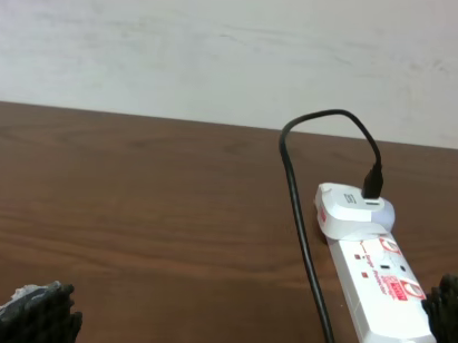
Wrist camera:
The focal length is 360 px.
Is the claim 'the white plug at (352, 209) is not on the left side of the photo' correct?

Yes.

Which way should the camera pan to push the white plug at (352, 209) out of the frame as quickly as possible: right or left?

Left.

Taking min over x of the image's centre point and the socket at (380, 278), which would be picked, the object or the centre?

The centre.

